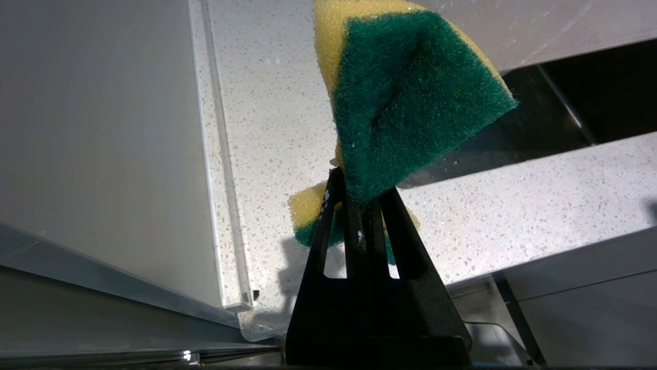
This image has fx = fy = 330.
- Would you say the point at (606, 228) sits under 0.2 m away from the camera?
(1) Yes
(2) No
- (2)
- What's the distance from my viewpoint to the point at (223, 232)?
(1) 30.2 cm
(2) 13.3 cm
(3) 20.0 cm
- (1)
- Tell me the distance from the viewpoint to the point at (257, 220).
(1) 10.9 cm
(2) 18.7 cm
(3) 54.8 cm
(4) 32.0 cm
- (4)
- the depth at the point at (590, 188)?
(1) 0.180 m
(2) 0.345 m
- (2)
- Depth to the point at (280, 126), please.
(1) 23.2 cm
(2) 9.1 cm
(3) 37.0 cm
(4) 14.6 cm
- (3)
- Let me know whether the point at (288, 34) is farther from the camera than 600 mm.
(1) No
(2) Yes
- (1)
